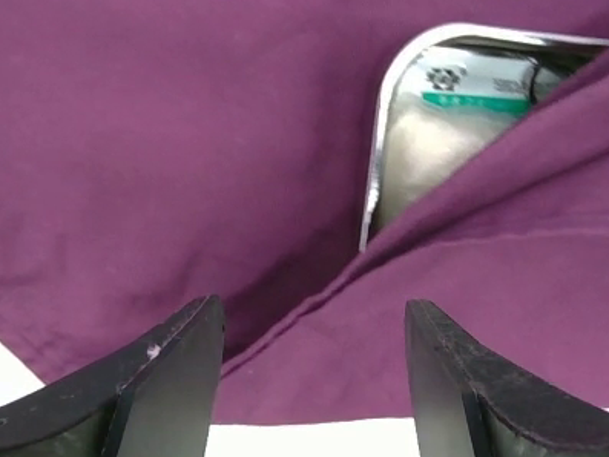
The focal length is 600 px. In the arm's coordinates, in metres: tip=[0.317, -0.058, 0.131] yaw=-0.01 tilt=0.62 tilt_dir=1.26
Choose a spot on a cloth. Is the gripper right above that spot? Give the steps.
Cloth: at (111, 69)
Going straight down, the gripper lands at: (265, 201)
Error right in the image: about -0.058 m
Error up in the image: about 0.055 m
Image right, in the arm's axes = (cos(yaw), sin(yaw)) = (cos(-0.01), sin(-0.01)) = (1.000, -0.010)
Image up, in the arm's axes = (-sin(yaw), cos(yaw)) = (0.010, 1.000)
Move = error right * image right + error up * image up = -0.058 * (1.000, -0.010) + 0.055 * (0.010, 1.000) = (-0.057, 0.056) m
Target = tip + move = (0.317, -0.058) + (-0.057, 0.056) = (0.260, -0.002) m
Distance to move = sqrt((-0.057)^2 + 0.056^2) = 0.080 m
Lined up (within 0.02 m)? 0.080 >= 0.02, so no
